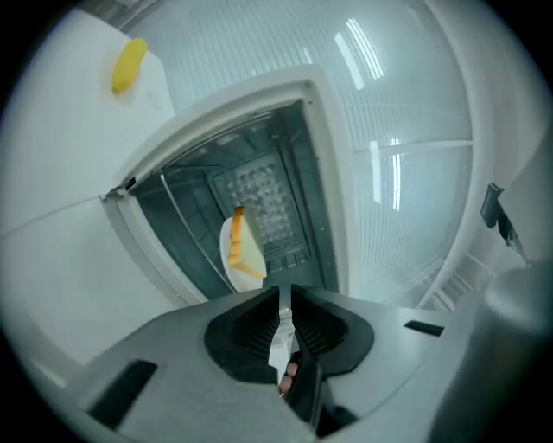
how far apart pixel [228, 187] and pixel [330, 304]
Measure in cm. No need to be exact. Best guess: 33 cm.
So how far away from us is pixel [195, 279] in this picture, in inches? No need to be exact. 7 in.
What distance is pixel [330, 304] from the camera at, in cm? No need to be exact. It's roughly 7 cm from the lens.
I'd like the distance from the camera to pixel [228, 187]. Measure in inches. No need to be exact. 13 in or so.
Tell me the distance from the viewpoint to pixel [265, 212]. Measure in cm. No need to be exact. 37 cm, roughly.
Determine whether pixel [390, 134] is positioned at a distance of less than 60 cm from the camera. Yes.
